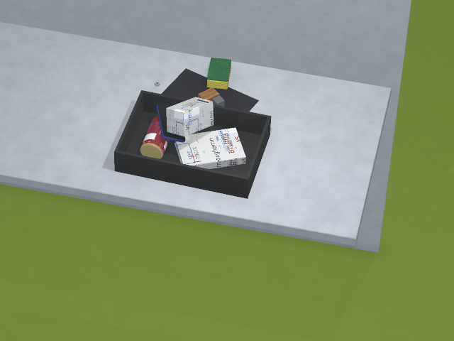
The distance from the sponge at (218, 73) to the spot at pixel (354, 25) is 0.47 m.
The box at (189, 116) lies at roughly 4.84 m from the camera.
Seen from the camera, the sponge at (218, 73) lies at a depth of 5.12 m.
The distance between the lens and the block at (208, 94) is 5.08 m.
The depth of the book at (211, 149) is 4.91 m.
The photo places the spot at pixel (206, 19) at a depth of 5.41 m.
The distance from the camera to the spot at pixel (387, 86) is 5.43 m.
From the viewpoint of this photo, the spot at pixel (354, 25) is 5.30 m away.
